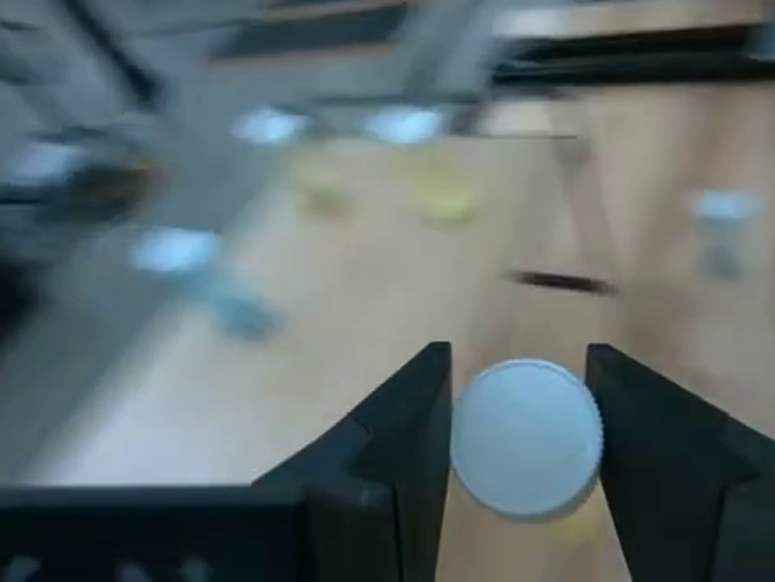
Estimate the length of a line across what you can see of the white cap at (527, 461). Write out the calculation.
True size ~ 2.6 cm
Edge pixels: (527, 359), (527, 519)
Size in the image = 519 - 359 = 160 px
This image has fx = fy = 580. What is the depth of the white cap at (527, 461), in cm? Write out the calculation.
Distance from the camera = focal length * true size / size in the image = 580 * 2.6 / 160 = 9.4 cm
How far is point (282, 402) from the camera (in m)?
0.27
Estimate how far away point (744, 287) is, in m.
0.40
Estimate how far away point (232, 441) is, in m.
0.27
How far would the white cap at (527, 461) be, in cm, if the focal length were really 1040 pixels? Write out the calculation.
Distance from the camera = focal length * true size / size in the image = 1040 * 2.6 / 160 = 16.9 cm
